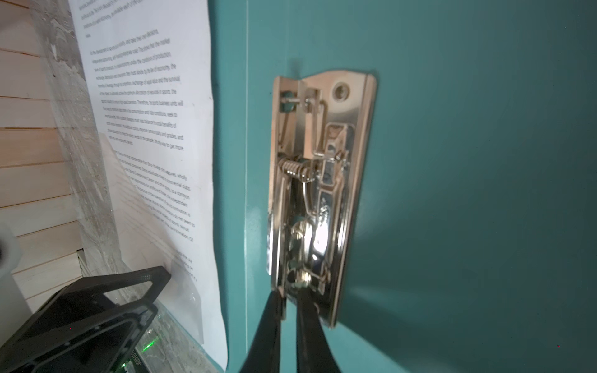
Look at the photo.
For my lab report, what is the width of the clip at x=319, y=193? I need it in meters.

0.035 meters

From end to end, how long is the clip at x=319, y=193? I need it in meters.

0.089 meters

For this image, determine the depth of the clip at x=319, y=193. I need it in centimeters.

7.9 centimeters

